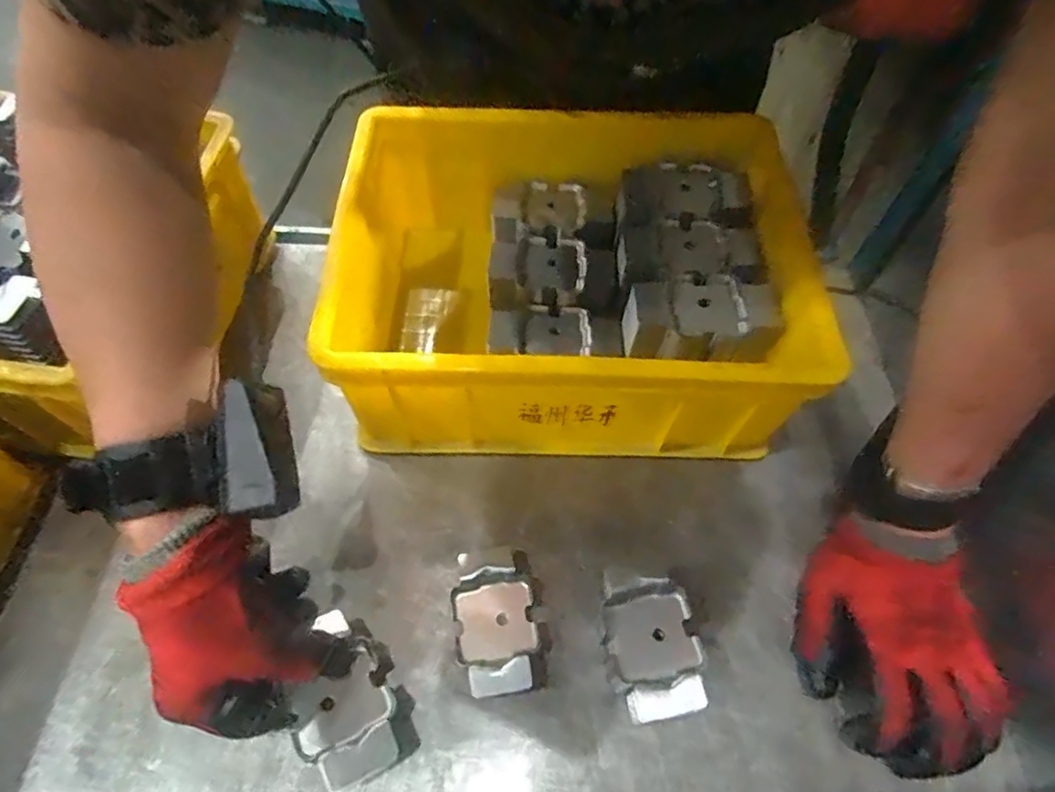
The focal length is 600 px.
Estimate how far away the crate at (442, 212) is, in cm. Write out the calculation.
Edge pixels: (307, 339), (849, 355)
True size ~ 43.9 cm
Size in the image = sqrt((849 - 307)**2 + (355 - 339)**2) = 542 px
Depth = focal length * true size / size in the image = 600 * 43.9 / 542 = 48.6 cm
